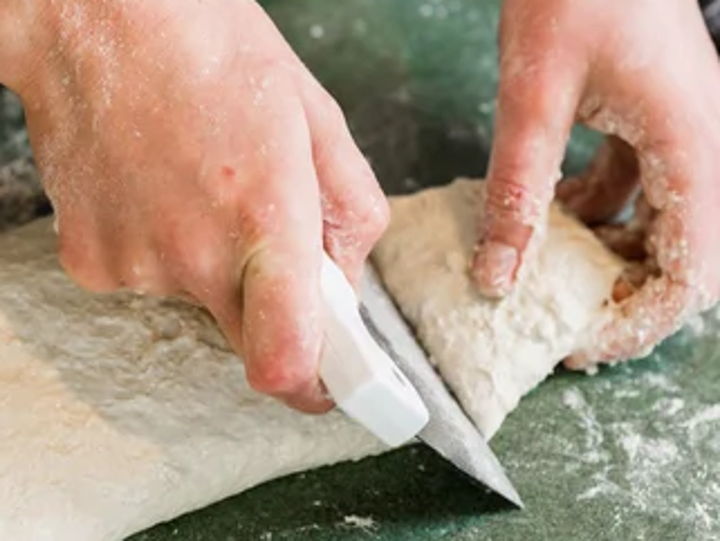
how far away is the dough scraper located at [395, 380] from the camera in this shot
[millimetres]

841 millimetres

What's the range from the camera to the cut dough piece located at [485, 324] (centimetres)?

96.1 centimetres

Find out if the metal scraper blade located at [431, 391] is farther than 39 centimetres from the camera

yes

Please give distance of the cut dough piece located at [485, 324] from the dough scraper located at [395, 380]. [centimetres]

12.7 centimetres

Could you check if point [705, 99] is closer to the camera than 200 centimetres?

yes

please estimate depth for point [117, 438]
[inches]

36.3 inches

